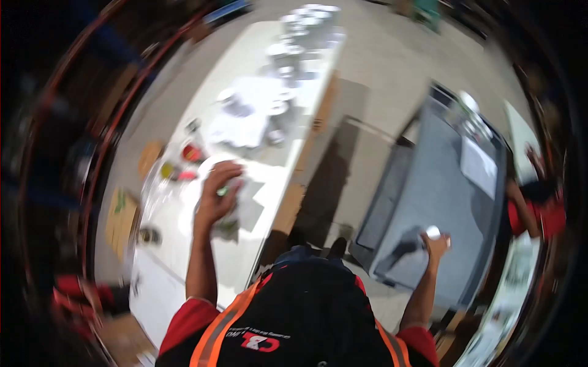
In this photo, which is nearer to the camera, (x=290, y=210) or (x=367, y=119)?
(x=290, y=210)

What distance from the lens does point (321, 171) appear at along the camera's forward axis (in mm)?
1549

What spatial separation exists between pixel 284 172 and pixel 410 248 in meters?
0.607

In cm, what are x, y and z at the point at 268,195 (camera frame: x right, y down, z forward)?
(-8.7, 4.8, 75.4)

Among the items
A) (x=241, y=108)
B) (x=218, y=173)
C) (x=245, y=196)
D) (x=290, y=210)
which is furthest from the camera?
(x=290, y=210)

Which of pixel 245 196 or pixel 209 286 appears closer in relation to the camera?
pixel 209 286

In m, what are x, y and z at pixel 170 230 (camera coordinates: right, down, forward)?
(-0.583, 0.231, 0.767)

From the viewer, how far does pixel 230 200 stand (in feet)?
1.234

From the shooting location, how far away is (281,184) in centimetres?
76.1

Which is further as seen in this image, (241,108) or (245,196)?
(245,196)

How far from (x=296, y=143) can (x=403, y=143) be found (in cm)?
93.6

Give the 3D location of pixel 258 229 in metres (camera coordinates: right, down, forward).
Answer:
(-0.125, 0.185, 0.729)

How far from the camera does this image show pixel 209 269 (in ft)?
1.226

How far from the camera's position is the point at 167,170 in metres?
0.811

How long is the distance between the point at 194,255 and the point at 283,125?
0.578 metres

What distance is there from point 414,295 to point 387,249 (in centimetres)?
22.4

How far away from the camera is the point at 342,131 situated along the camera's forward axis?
1.551 m

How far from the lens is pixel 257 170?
0.771 m

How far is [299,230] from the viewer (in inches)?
61.19

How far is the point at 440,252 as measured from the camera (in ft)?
1.489

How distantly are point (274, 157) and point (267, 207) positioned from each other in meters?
0.207

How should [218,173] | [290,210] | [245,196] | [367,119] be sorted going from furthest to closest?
[367,119]
[290,210]
[245,196]
[218,173]

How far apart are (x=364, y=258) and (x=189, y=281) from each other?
2.389 ft
